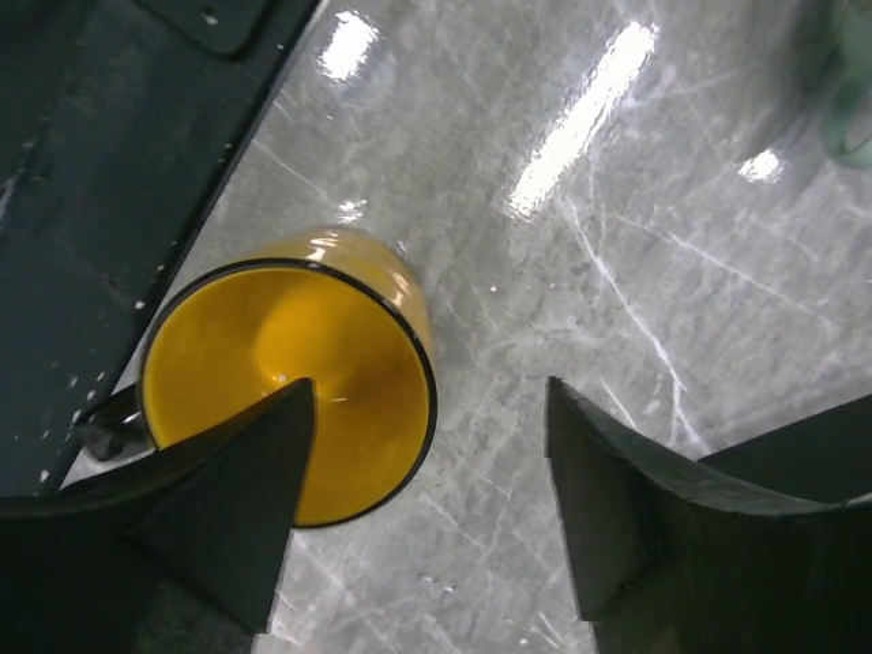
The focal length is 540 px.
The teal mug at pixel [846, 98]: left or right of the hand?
right
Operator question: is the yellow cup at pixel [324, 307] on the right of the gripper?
No.
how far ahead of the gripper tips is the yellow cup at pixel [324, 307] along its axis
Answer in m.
0.072
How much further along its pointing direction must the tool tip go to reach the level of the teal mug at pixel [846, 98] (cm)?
13.0
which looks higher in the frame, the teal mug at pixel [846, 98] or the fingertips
The teal mug at pixel [846, 98].
